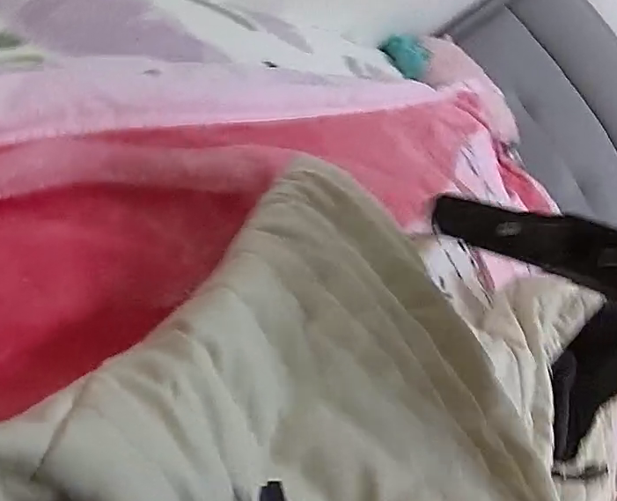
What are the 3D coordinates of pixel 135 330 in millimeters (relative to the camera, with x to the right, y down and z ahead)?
(-62, 28, 187)

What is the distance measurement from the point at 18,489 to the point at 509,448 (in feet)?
0.540

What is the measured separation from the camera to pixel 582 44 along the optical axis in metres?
1.558

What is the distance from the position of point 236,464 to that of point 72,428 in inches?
1.87

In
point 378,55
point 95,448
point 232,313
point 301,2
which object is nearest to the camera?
point 95,448

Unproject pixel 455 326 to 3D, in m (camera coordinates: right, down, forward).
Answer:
(0.056, 0.026, 0.198)

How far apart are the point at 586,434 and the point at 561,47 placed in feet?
5.053

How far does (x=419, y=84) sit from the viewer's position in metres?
1.016

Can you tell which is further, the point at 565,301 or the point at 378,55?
the point at 378,55

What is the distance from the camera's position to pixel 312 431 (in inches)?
6.38

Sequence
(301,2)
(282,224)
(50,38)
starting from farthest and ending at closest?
(301,2) > (50,38) > (282,224)

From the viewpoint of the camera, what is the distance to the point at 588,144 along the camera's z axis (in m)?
1.586

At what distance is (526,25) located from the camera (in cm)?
159.4

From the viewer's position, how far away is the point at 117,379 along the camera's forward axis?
11.8cm

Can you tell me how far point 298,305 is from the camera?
0.191 meters

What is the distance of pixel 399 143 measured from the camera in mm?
694

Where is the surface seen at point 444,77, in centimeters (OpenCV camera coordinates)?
(36.3, -46.1, 134.6)

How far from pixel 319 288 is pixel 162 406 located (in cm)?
8.8

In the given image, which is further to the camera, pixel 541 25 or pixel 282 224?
pixel 541 25

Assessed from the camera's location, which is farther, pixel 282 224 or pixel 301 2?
pixel 301 2

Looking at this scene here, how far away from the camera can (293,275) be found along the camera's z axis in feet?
0.643

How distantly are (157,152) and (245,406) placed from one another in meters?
0.161

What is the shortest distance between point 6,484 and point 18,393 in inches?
2.21
